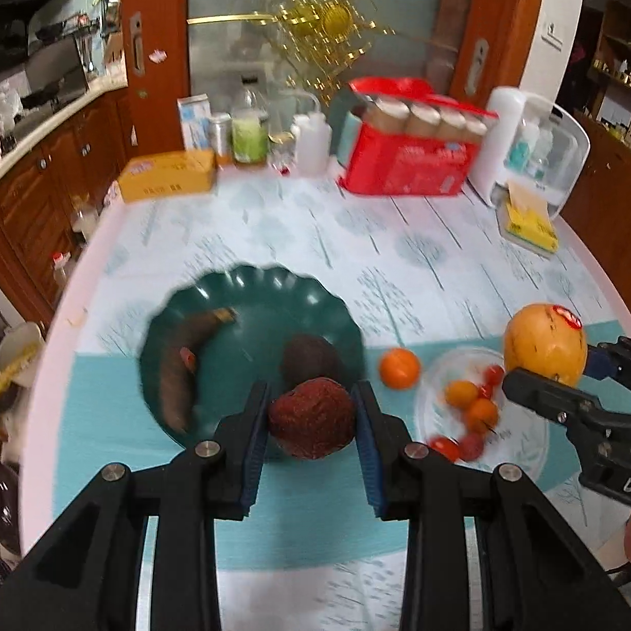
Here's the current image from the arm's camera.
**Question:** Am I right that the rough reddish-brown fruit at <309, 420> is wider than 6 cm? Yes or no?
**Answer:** No.

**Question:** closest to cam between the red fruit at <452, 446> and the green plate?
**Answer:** The closer one is the red fruit.

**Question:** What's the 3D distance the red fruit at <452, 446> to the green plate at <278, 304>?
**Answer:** Approximately 25 cm.

